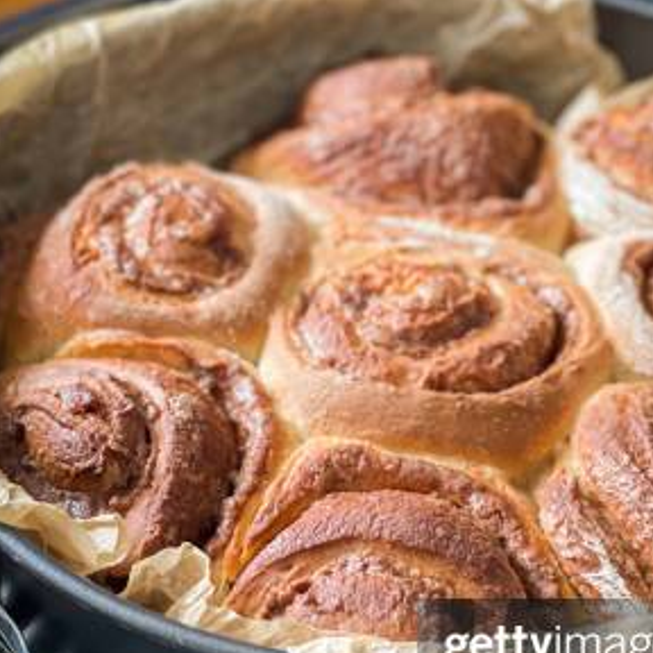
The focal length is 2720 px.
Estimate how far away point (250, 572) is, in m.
0.615
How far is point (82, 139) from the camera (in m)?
0.732
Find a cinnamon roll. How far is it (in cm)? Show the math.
Location: (438, 348)
Opposite edges: (270, 338), (611, 357)
Apparent size = sqrt((611 - 270)^2 + (357 - 338)^2) = 342 px
Actual size: about 8.3 cm
Distance from the camera = focal length * actual size / apparent size = 2720 * 8.3 / 342 = 66.0 cm
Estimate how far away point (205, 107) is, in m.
0.756
